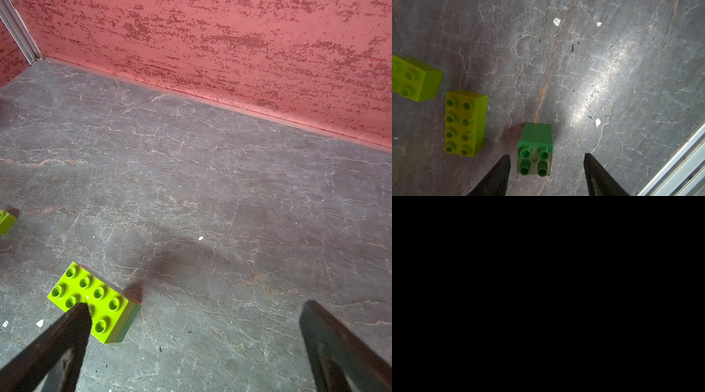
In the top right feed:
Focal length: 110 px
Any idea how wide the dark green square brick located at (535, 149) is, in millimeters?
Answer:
31 millimeters
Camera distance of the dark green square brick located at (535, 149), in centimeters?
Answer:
9.8 centimeters
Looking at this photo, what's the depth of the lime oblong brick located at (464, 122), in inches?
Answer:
4.3 inches
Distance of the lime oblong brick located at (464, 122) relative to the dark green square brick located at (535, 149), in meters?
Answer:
0.076 meters
